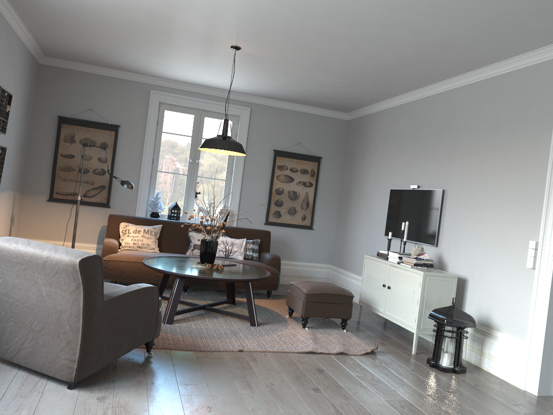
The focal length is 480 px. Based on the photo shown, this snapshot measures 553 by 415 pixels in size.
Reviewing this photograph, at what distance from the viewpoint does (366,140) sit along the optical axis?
6870 millimetres

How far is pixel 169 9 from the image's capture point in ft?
13.4

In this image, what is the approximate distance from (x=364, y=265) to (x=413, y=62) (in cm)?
224

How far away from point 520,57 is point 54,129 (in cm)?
551

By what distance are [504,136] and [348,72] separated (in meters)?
1.80

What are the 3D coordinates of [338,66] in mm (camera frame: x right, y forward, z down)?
(659, 5105, -1466)

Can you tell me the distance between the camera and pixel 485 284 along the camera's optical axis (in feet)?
14.2

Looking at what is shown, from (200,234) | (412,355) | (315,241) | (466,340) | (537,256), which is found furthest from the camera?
(315,241)

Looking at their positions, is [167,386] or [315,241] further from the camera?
[315,241]

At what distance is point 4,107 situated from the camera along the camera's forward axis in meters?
4.70

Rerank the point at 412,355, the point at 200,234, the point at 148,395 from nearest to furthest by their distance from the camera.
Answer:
the point at 148,395 < the point at 412,355 < the point at 200,234

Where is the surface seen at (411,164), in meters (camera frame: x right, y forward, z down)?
(1.60, 5.70, -0.47)

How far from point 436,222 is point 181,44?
10.7ft

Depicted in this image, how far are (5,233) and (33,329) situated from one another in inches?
127

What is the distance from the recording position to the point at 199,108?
272 inches

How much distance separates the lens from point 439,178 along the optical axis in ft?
16.9

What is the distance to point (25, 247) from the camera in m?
2.87

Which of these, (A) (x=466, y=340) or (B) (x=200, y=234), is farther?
(B) (x=200, y=234)

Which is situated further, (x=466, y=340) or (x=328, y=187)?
(x=328, y=187)

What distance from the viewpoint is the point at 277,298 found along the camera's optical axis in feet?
20.1

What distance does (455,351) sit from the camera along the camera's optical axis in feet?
13.0

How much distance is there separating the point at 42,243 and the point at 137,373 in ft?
3.39

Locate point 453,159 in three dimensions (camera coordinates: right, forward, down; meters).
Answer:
(1.83, 4.95, -0.47)
